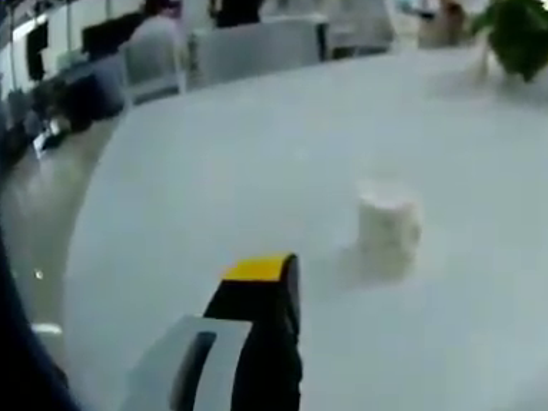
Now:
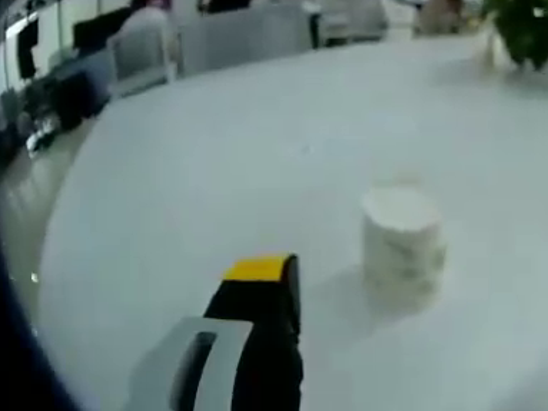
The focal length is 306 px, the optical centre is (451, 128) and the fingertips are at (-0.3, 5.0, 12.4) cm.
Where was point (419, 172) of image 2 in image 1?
[414, 177]
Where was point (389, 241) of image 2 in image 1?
[378, 222]
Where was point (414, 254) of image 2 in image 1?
[395, 230]
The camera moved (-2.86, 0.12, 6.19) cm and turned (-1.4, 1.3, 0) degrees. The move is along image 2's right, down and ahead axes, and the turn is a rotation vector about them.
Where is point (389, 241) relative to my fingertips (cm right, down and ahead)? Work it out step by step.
In image 1: (378, 222)
Lens distortion: small
Without the rotation = (378, 222) rotated by (1.4, -1.3, 0) degrees = (371, 214)
Parallax in y = 214 - 241 = -27 px
Pixels from centre = 214 - 128 = 86 px
Depth = (focal length × move down - pixels from centre × move ahead) / parallax = (306 × 0.12 - 86 × 6.19) / (-27) = (36.72 - 532.34) / (-27) = -495.62 / (-27) = 18.4 cm
Right of the camera ≈ -3.9 cm
Down from the camera ≈ 7.2 cm
From the fingertips = (right, down, depth) - fingertips = (-3.9, 7.2, 18.4) - (-0.3, 5.0, 12.4) = (-3.6, 2.2, 6.0) cm
Between the fingers? no
